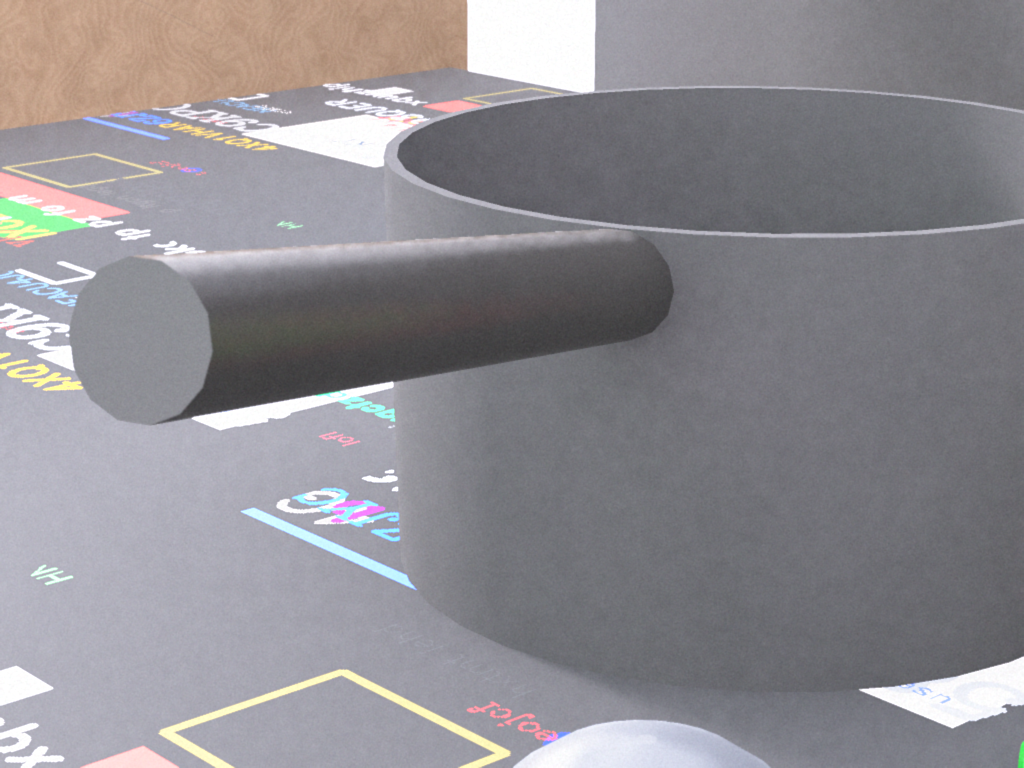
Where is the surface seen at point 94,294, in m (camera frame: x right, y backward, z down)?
(-0.054, -0.305, -0.012)

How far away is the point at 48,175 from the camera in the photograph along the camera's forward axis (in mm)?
960

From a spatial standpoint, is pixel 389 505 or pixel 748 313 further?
pixel 389 505

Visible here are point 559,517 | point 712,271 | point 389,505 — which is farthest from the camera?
point 389,505

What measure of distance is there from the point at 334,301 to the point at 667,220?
0.29 meters

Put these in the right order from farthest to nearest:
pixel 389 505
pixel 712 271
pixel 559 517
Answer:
1. pixel 389 505
2. pixel 559 517
3. pixel 712 271

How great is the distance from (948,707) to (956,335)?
0.07m

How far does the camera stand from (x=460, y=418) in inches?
19.35

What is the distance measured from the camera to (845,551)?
0.47 meters

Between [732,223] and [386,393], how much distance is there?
11.9cm

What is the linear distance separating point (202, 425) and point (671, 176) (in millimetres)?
146

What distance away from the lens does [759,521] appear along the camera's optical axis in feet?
1.52

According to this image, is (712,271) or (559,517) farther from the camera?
(559,517)

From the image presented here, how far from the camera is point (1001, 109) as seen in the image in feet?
1.89

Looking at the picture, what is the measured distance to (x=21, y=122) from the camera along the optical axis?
106.2 centimetres

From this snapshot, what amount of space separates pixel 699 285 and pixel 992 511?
0.260 ft

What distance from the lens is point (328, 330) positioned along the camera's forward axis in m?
0.33

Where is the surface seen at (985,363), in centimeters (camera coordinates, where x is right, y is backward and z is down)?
(9.3, -46.1, -0.4)

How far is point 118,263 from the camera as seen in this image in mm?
303

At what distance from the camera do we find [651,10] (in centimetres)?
127.6

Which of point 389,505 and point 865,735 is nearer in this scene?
point 865,735

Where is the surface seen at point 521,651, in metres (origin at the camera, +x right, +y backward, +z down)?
(0.002, -0.494, 0.056)

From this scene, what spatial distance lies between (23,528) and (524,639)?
14.2 cm
